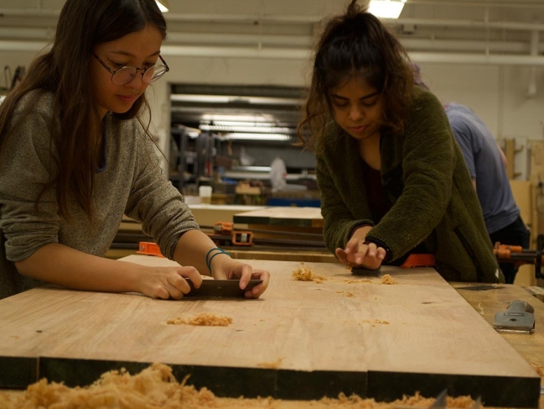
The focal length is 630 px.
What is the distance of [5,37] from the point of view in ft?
29.1

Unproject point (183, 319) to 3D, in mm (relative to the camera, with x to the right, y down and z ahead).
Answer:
(-162, 211, 1154)

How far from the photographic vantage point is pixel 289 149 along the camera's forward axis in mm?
15291

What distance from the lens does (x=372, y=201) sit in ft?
7.47

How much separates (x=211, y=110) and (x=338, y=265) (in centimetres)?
894

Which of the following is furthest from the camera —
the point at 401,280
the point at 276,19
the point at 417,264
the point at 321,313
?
the point at 276,19

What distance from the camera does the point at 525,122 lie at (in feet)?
27.9

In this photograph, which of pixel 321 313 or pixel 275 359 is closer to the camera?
pixel 275 359

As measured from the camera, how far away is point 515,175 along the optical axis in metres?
8.48

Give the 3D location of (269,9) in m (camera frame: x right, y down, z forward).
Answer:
(-0.04, -2.70, 8.70)

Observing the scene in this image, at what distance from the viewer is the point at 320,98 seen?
214cm

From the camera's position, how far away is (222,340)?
1012 mm

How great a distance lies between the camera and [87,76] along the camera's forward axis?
4.83ft

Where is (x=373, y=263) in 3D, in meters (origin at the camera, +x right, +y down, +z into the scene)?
(0.30, 0.18, 1.88)

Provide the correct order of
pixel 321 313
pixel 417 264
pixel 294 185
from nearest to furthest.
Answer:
pixel 321 313 → pixel 417 264 → pixel 294 185

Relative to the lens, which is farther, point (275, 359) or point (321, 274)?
point (321, 274)

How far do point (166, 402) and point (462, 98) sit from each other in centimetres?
833

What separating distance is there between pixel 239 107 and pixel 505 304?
8651 mm

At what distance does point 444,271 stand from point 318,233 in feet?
6.40

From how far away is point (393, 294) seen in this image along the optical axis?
1.56 metres

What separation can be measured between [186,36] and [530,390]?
25.6 ft

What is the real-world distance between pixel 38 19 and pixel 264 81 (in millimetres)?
3379

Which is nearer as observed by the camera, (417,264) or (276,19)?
(417,264)
